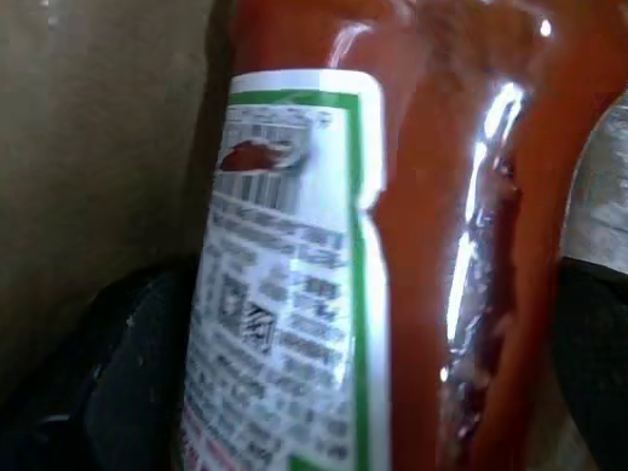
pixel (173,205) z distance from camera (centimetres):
9
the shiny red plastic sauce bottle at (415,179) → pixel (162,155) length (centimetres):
5
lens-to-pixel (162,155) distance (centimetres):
9
